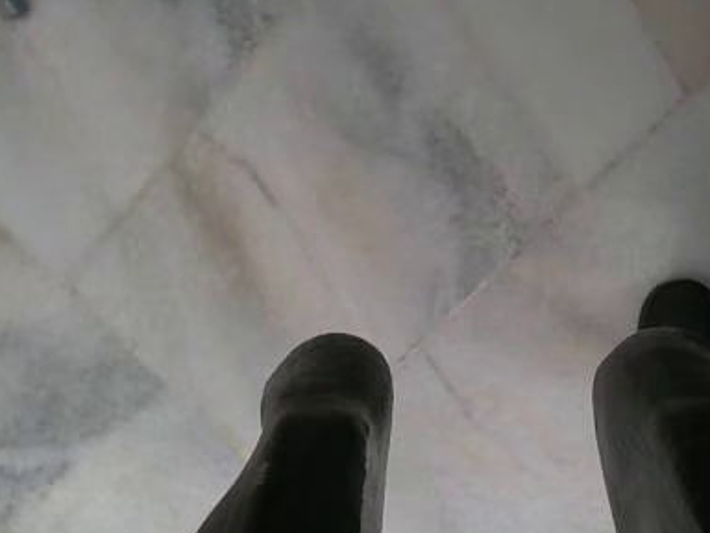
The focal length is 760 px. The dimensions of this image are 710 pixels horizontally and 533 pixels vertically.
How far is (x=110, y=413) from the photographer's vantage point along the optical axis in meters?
0.716

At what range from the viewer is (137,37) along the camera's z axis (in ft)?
2.315

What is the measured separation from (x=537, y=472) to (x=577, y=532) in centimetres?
6.1

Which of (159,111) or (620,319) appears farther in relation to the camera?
(159,111)

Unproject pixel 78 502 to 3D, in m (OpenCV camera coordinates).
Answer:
(-0.262, 0.225, 0.731)

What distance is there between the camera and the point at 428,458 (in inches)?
24.89

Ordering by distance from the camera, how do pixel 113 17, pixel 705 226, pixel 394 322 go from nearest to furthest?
pixel 705 226, pixel 394 322, pixel 113 17

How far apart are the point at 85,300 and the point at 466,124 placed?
1.237 ft

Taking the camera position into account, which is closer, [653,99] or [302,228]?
[653,99]

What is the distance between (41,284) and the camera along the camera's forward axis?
726mm

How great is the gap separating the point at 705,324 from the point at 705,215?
0.094m

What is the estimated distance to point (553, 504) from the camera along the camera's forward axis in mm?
603

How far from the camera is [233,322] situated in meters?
0.675

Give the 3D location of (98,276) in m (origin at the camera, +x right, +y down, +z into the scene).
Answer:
(-0.229, 0.010, 0.709)

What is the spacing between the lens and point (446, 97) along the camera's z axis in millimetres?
630

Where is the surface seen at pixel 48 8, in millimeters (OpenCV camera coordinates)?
(-269, -227, 725)

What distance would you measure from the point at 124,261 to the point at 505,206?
0.342 m

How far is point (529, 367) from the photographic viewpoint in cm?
60.3

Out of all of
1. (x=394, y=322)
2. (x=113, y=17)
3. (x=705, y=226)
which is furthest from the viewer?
(x=113, y=17)

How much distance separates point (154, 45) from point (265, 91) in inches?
4.41

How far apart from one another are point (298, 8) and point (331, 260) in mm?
213

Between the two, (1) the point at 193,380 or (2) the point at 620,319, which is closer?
(2) the point at 620,319

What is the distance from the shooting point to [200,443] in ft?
2.269
